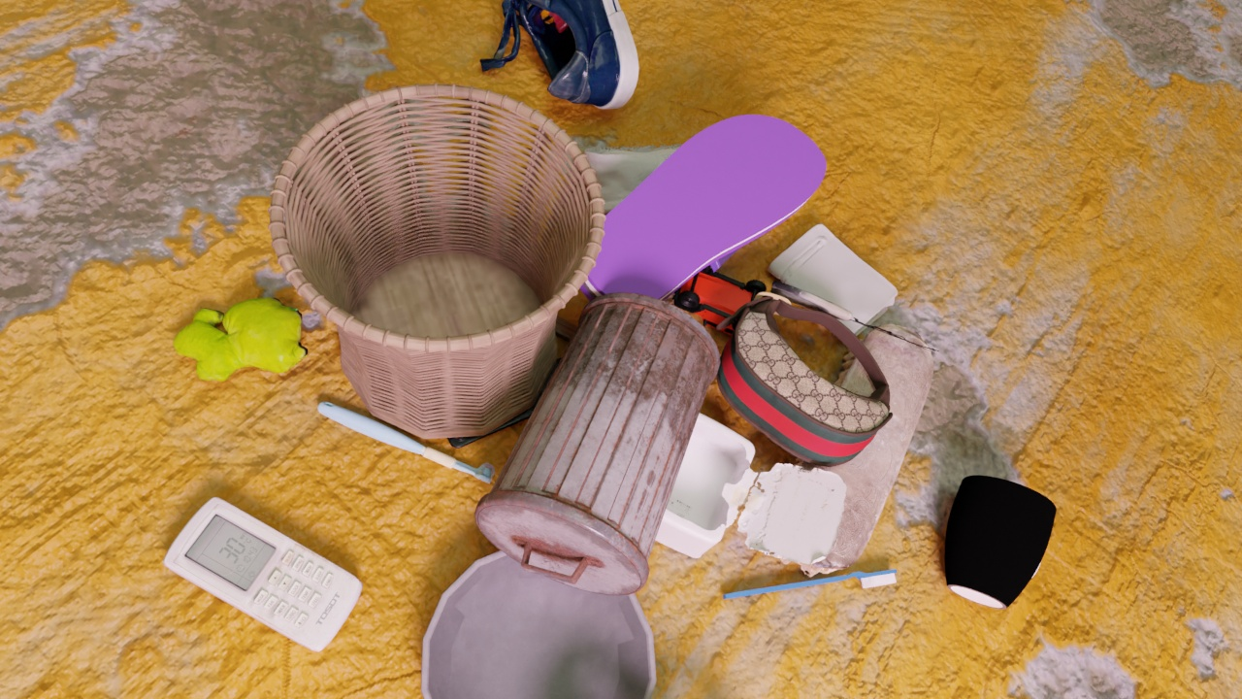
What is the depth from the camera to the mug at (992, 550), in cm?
81.1
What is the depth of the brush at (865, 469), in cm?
82.5
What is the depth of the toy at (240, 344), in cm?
73.1
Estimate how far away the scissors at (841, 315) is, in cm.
85.1
